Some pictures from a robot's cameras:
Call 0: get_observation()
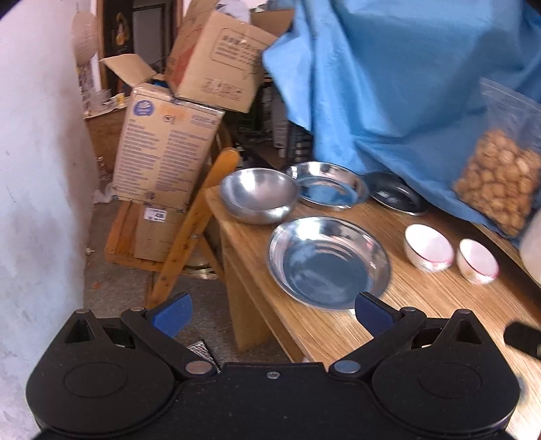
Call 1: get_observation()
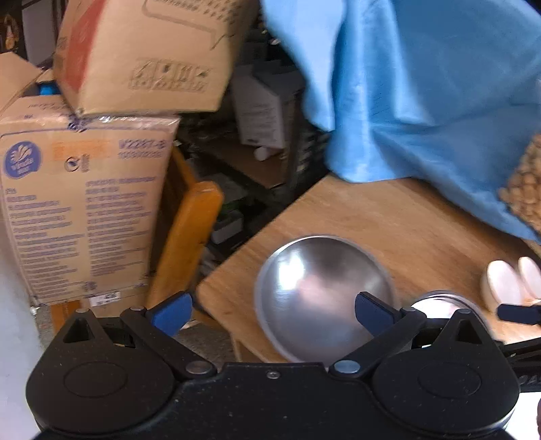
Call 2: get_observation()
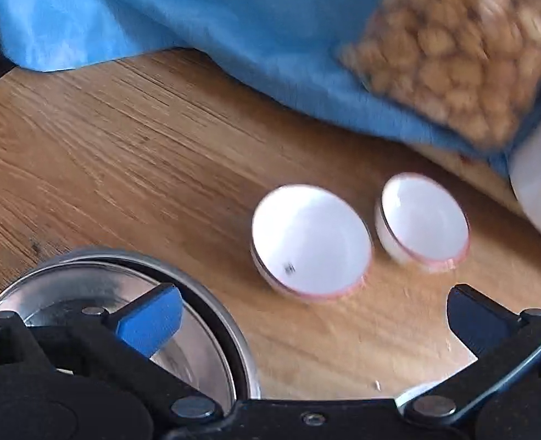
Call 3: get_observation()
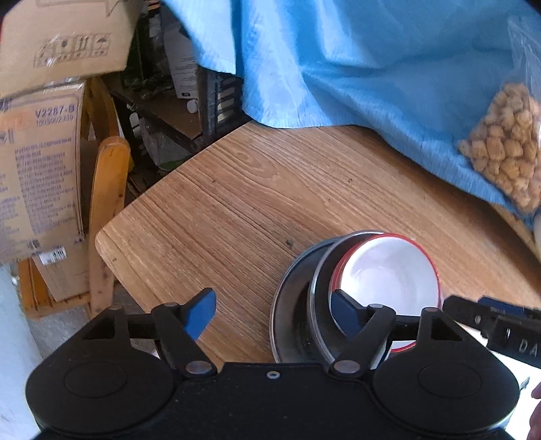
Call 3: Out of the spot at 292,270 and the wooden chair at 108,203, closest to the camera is the spot at 292,270.
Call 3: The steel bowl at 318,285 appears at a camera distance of 17 cm.
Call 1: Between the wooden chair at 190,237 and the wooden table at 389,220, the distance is 28 cm.
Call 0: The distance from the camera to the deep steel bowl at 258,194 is 42 cm.
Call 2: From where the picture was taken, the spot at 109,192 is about 29 cm away.
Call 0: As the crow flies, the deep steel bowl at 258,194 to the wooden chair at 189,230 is 32 cm.
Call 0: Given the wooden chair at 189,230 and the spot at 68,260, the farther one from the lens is the spot at 68,260.
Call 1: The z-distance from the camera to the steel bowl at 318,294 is 22 cm.
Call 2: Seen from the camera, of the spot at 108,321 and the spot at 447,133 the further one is the spot at 447,133.
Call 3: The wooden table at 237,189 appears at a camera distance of 28 cm.
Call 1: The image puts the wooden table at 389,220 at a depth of 34 cm.
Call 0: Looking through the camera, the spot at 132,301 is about 106 cm away.
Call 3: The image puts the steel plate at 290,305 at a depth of 19 cm.
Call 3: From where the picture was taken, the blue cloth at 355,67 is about 31 cm away.
